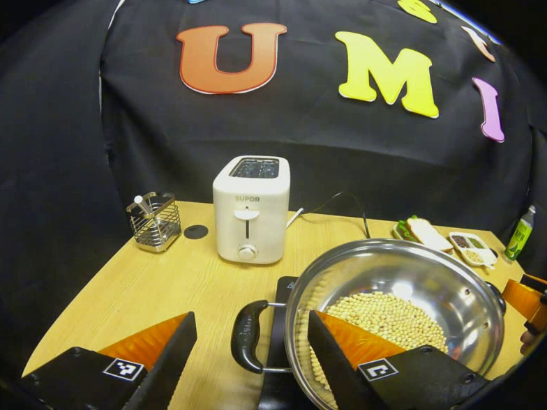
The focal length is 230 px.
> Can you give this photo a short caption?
Toaster and pot of beans on a wooden table
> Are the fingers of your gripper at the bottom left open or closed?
Open
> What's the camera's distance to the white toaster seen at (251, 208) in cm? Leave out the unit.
31.9
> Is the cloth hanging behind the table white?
No, it's black.
